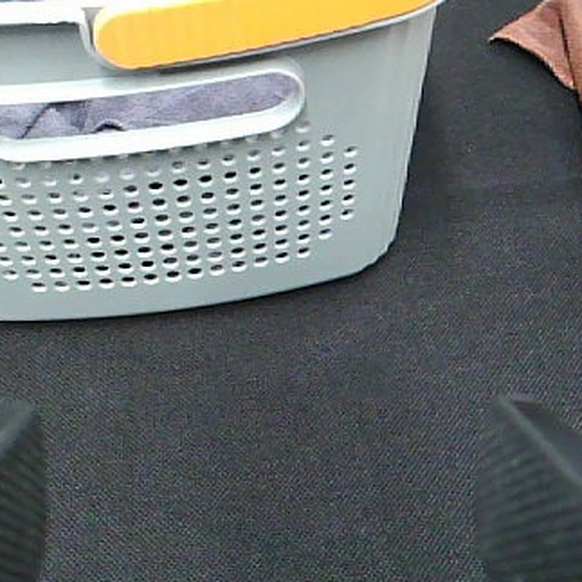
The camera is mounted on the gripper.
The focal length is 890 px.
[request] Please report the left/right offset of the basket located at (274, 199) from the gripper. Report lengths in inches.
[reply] right 0.4 in
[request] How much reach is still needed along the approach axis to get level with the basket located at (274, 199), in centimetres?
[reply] roughly 25.8 cm
